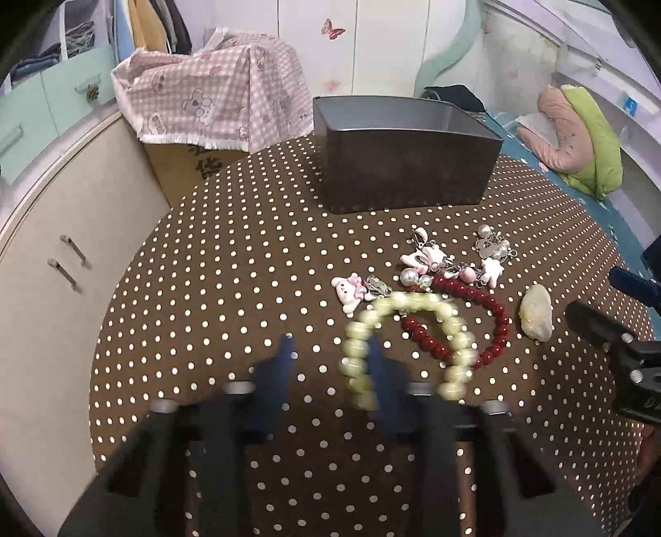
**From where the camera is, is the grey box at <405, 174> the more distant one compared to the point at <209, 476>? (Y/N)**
Y

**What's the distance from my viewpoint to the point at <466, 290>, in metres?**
0.141 metres

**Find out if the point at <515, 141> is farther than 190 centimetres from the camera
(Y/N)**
N

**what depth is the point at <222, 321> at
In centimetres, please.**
13.7 centimetres

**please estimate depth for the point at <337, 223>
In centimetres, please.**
18.4 centimetres

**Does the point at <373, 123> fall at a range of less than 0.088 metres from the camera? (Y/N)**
N

